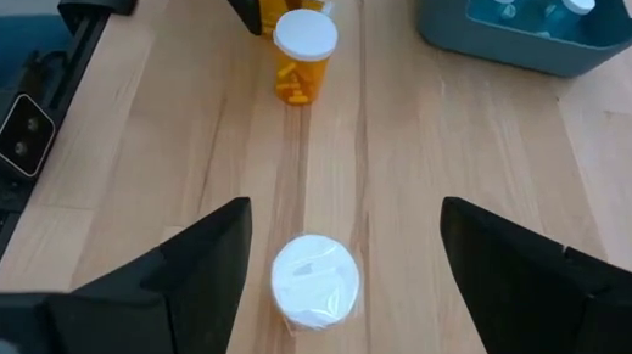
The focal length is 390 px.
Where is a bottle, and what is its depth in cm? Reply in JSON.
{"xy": [577, 3], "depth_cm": 34.4}
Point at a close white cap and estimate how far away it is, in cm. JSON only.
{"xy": [307, 32], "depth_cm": 27.9}
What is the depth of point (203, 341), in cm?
7.2
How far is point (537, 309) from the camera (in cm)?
6.8
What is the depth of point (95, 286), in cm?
6.1
